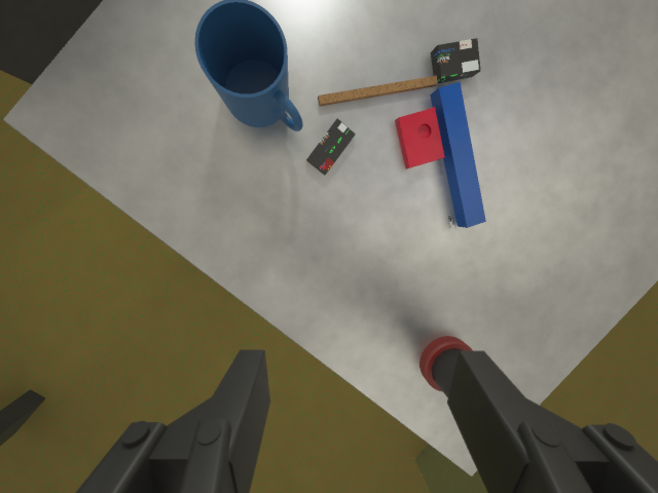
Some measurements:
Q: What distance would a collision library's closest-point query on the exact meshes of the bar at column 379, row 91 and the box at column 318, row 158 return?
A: 0.8 inches
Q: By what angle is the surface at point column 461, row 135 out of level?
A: 0 deg
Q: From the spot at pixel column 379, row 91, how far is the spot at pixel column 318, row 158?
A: 4.8 inches
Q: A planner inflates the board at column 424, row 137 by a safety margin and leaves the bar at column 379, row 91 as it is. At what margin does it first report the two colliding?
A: 1.2 inches
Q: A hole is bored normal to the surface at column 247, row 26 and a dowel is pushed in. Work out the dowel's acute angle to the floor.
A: 0 deg
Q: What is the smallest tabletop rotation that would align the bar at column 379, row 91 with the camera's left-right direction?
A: 12 deg
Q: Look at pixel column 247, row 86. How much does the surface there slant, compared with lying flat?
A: 0 deg
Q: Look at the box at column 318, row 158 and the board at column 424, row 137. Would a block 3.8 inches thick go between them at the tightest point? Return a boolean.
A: false
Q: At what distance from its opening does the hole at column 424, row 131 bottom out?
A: 0.2 inches
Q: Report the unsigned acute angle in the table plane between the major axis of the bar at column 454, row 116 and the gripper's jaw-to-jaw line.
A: 73 deg
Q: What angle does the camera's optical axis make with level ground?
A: 78 deg
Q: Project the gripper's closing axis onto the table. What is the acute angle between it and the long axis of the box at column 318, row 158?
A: 53 deg
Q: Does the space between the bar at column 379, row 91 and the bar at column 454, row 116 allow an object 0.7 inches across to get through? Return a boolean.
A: false
